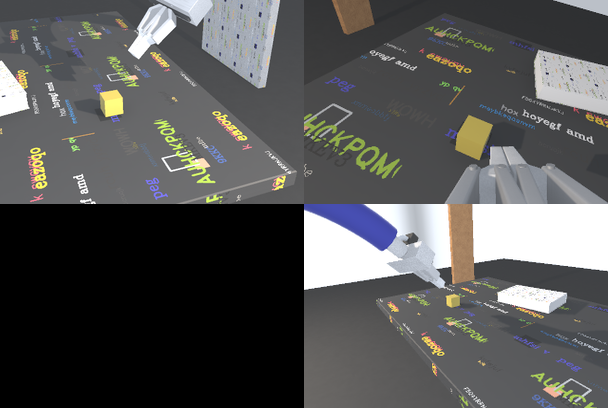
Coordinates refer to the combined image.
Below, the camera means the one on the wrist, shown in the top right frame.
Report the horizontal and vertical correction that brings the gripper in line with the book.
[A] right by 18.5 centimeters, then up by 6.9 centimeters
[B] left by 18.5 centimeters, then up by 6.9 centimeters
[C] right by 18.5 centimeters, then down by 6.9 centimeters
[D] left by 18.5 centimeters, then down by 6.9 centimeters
A

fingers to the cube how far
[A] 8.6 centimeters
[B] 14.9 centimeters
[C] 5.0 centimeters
A

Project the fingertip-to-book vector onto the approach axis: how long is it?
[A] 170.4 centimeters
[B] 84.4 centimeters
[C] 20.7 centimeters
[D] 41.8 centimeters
C

